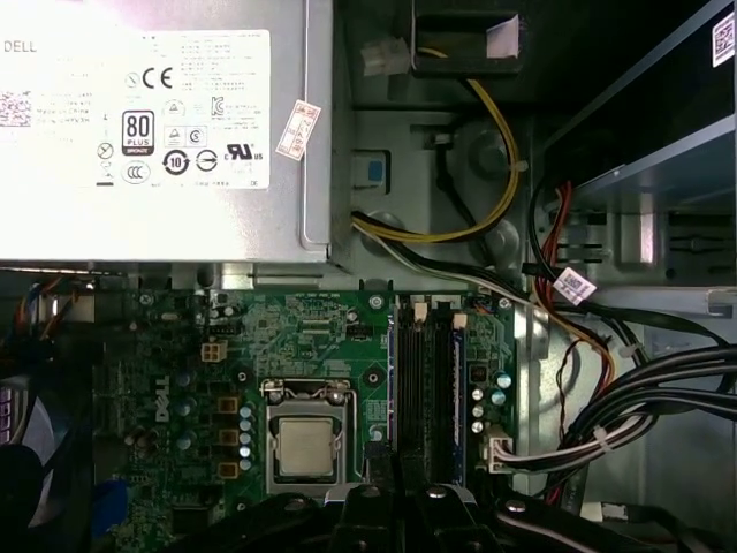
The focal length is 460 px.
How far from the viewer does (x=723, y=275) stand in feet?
0.86

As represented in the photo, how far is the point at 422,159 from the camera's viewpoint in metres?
0.27

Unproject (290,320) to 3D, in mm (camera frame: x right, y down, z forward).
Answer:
(-43, 23, 261)

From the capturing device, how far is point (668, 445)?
0.27m

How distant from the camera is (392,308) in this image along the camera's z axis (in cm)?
25.9

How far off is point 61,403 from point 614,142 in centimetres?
26.2

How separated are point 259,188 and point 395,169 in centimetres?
16.4

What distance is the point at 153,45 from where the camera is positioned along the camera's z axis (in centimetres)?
12.0

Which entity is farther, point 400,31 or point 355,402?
point 355,402

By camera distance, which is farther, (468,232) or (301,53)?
(468,232)

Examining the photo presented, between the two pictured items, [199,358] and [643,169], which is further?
[199,358]

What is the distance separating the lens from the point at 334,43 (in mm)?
124

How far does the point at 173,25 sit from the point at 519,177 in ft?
0.67

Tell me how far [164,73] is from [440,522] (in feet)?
0.42

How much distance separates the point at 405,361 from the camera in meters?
0.25

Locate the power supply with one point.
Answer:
(151, 128)

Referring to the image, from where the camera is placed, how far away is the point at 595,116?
207 millimetres

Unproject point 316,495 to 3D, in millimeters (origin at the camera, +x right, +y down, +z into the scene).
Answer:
(-28, 120, 255)
